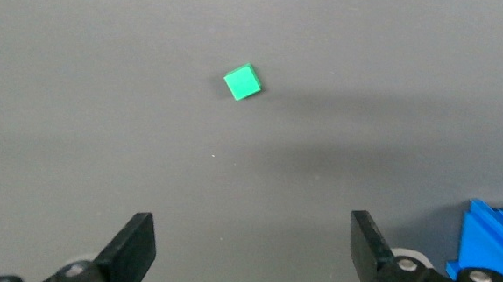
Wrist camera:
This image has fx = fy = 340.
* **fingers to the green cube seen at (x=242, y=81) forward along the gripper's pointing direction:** 29.0 cm
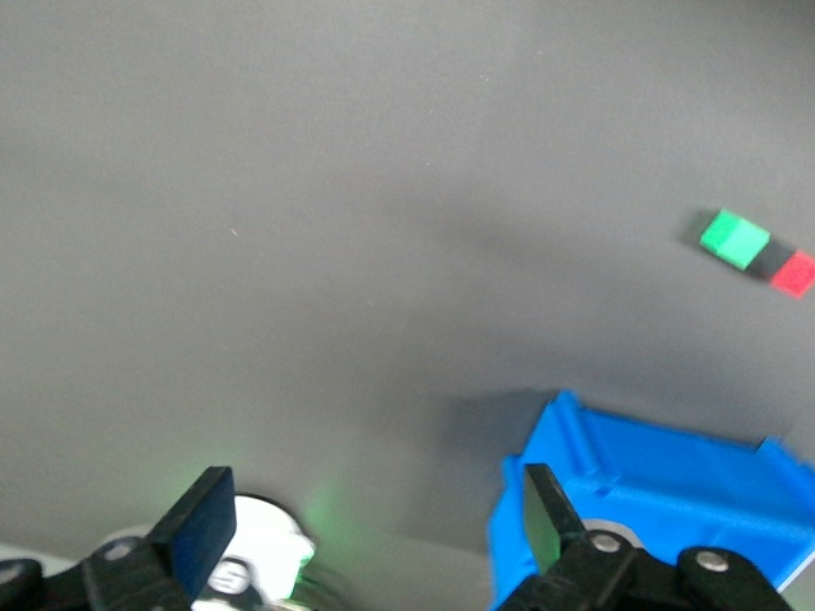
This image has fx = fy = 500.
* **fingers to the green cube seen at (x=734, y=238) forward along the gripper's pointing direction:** 30.1 cm
